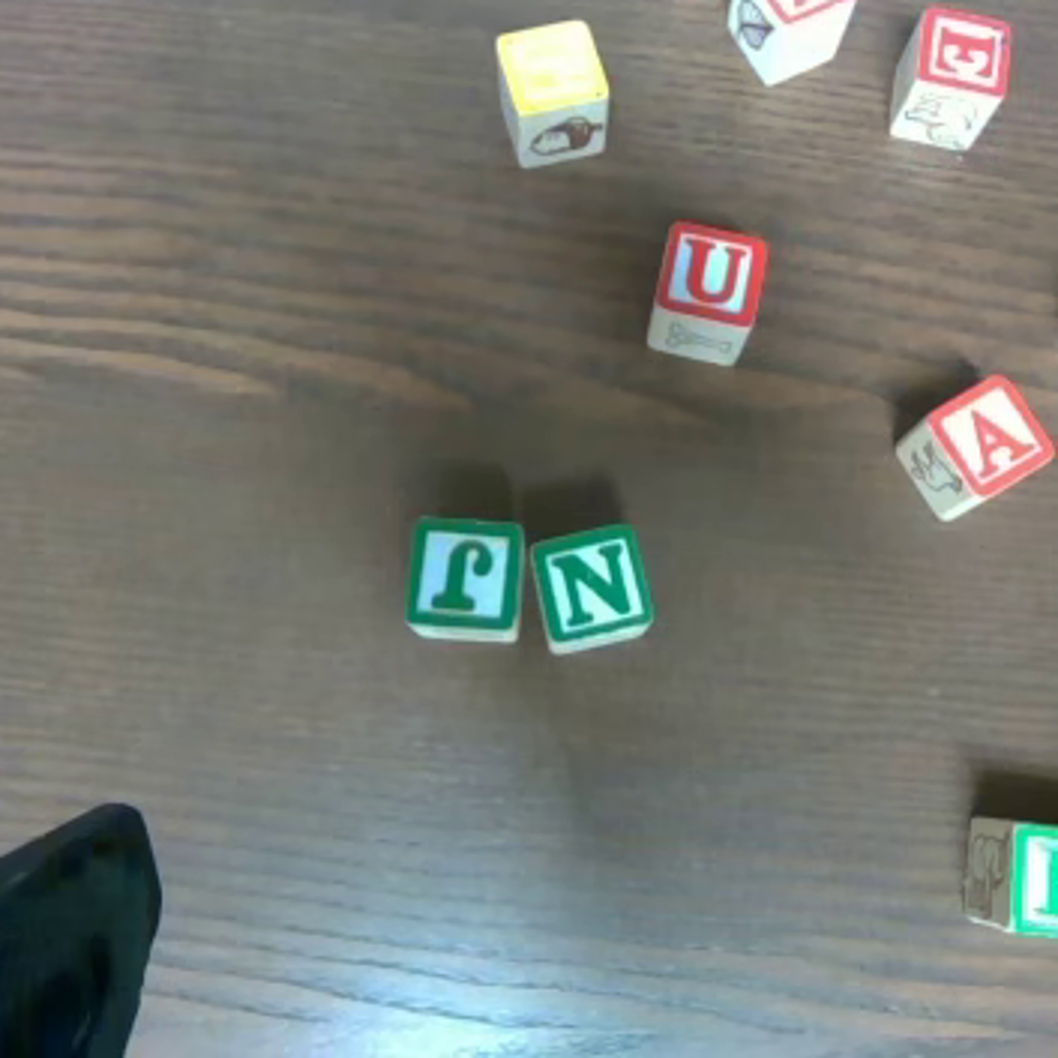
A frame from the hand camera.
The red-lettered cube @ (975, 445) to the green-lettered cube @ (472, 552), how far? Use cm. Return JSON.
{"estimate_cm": 14.9}

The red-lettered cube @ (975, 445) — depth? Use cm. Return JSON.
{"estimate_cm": 28.6}

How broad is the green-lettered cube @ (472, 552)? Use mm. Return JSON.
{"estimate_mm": 29}

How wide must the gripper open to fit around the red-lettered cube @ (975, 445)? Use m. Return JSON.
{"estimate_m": 0.038}

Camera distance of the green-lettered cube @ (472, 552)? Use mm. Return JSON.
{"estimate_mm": 268}

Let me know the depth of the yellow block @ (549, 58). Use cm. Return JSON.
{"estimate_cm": 30.6}

